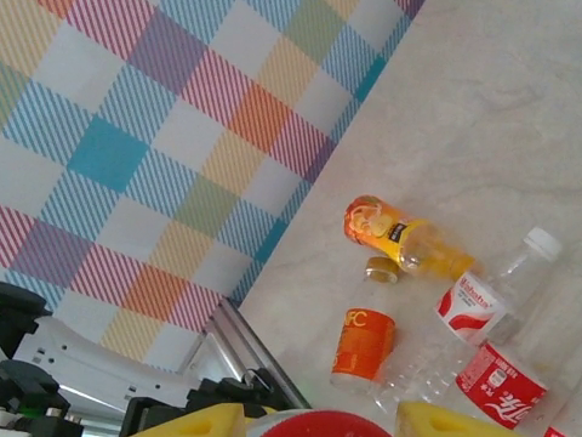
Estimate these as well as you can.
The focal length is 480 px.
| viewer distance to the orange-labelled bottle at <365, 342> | 50.7 centimetres. |
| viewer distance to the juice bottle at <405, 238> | 52.0 centimetres. |
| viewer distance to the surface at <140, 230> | 78.0 centimetres. |
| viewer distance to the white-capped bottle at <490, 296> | 41.3 centimetres. |
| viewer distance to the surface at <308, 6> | 79.1 centimetres. |
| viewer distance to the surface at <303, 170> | 88.1 centimetres. |
